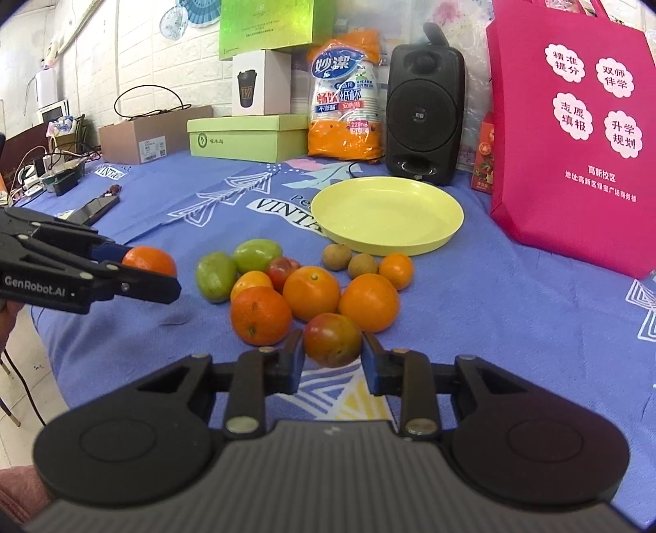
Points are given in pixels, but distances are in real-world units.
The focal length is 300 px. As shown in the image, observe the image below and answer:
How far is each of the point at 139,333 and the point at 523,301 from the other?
346mm

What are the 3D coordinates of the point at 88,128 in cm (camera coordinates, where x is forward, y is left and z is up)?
(126.4, 146.6, 80.3)

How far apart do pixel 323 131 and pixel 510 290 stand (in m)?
0.469

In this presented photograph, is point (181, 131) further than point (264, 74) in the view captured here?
Yes

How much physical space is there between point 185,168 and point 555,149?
68.3cm

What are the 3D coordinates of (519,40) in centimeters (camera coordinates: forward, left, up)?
(30.3, -28.7, 33.7)

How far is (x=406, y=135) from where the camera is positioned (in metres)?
0.477

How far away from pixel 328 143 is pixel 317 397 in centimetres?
51.8

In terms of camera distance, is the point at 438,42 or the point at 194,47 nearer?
the point at 438,42

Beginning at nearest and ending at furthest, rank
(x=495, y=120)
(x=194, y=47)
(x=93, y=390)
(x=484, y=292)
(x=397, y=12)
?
(x=93, y=390) < (x=484, y=292) < (x=495, y=120) < (x=397, y=12) < (x=194, y=47)

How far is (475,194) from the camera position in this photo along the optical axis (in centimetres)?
45.2

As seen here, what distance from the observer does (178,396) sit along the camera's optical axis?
0.201 feet

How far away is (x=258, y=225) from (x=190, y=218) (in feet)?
0.359

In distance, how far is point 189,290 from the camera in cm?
26.1

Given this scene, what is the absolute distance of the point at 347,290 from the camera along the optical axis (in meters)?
0.221

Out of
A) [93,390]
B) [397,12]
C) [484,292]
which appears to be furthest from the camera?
[397,12]

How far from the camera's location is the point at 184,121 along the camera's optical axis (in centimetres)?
73.9

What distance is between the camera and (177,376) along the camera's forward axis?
74 mm

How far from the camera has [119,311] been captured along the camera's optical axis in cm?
23.2

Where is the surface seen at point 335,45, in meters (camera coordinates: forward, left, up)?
(0.507, -0.009, 0.439)

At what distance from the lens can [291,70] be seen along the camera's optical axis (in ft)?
2.108

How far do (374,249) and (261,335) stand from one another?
0.155 meters

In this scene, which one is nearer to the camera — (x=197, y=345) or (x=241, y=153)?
(x=197, y=345)
